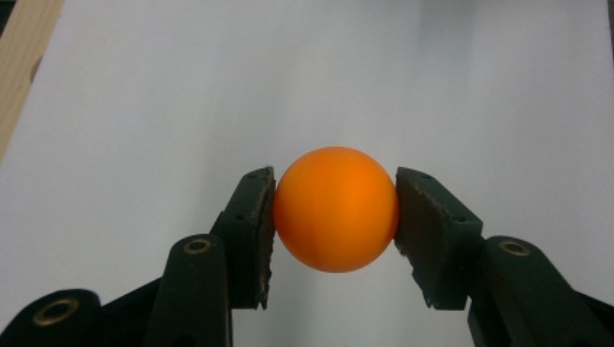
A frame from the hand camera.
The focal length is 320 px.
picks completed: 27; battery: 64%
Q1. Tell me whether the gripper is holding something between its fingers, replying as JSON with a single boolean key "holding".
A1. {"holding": true}

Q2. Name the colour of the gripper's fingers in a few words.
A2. Black or very dark

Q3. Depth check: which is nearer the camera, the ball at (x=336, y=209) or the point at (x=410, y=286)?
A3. The closer one is the ball at (x=336, y=209).

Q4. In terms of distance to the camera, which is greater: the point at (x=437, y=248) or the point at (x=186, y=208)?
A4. The point at (x=186, y=208) is more distant.

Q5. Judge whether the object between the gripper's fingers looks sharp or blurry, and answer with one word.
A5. Sharp

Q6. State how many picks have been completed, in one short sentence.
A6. 27 picks have been completed.

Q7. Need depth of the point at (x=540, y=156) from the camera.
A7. Depth: 22.2 centimetres.

